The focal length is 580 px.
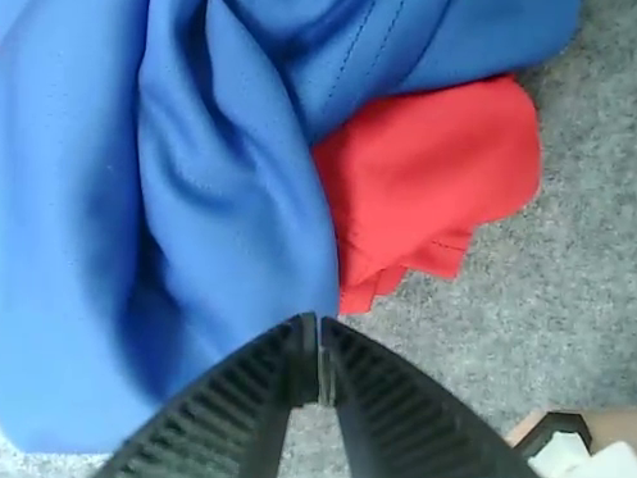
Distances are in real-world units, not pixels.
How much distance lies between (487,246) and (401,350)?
5.3 centimetres

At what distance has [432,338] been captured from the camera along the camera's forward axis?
0.22 m

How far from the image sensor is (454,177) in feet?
0.52

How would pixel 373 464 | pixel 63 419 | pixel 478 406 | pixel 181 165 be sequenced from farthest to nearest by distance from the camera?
pixel 478 406 > pixel 63 419 > pixel 181 165 > pixel 373 464

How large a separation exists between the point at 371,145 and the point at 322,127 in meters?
0.02

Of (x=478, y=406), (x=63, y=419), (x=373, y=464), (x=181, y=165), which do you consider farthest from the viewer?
(x=478, y=406)

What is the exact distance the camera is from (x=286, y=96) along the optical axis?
5.60 inches

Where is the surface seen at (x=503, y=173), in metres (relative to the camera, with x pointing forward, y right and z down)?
(0.157, 0.051, -0.018)

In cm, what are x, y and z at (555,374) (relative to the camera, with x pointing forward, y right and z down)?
(22.1, 9.2, 5.3)

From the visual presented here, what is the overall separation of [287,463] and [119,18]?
0.624 feet

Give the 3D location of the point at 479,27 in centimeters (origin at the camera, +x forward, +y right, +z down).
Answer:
(14.8, 4.2, -5.5)

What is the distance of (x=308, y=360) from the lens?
120 mm

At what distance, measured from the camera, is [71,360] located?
150 mm

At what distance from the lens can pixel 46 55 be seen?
0.430ft

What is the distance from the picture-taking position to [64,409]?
16.4cm

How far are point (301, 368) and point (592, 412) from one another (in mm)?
164

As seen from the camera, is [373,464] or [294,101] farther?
[294,101]

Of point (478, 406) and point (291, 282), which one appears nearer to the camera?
point (291, 282)

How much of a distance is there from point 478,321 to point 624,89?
9.5cm

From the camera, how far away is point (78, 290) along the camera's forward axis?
138 millimetres

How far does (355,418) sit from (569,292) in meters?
0.14

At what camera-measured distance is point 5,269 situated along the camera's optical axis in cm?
15.7

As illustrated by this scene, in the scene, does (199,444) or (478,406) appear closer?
(199,444)
